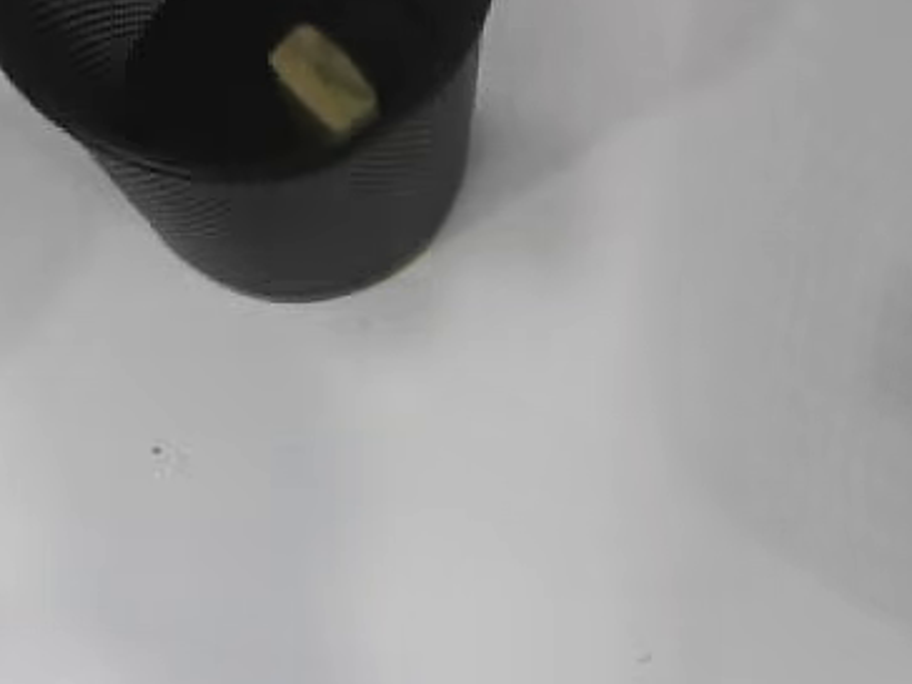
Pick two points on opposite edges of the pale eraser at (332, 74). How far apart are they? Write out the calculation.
Actual span ≈ 1.4 cm
Edges: (300, 103), (350, 58)
Apparent span = √((350 - 300)² + (103 - 58)²) = 67 px
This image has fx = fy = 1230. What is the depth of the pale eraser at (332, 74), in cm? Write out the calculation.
Depth = focal length · actual span / apparent span = 1230 · 1.4 / 67 = 25.7 cm
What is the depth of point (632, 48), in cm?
28.5
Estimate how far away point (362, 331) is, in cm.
28.4
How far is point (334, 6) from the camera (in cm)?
27.6
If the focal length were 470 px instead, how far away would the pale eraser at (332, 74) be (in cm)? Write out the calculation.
Depth = focal length · actual span / apparent span = 470 · 1.4 / 67 = 9.8 cm
